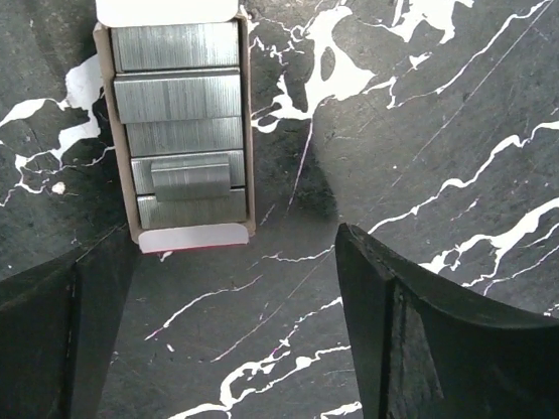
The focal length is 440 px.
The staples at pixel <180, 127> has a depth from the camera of 13.0 centimetres.
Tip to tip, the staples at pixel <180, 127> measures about 3.4 centimetres.
